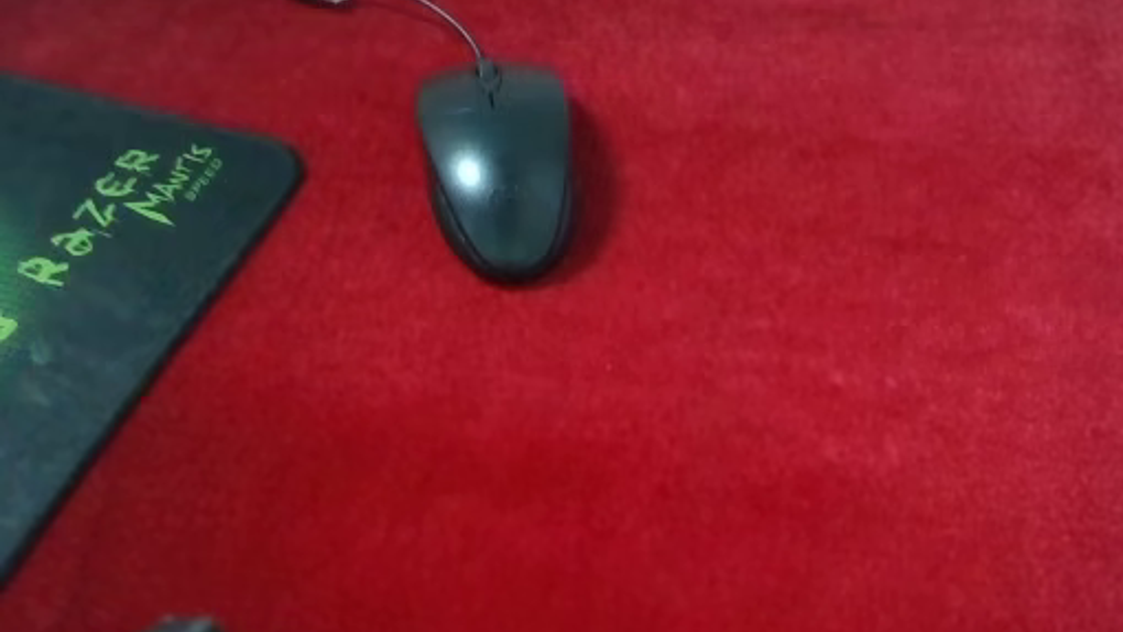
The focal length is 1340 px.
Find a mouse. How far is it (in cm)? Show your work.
Location: (496, 120)
Edges: (429, 175), (570, 167)
Apparent span = √((570 − 429)² + (175 − 167)²) = 141 px
Actual span ≈ 5.0 cm
Distance = focal length × actual span ÷ apparent span = 1340 × 5.0 ÷ 141 = 47.5 cm
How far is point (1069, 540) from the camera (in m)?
0.419
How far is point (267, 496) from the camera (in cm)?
42.4
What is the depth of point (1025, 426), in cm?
44.9
